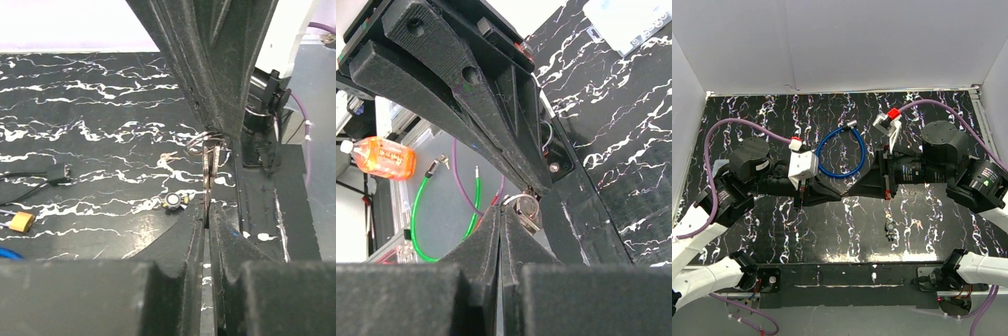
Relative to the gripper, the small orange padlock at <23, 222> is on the left.
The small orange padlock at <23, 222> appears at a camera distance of 19 inches.
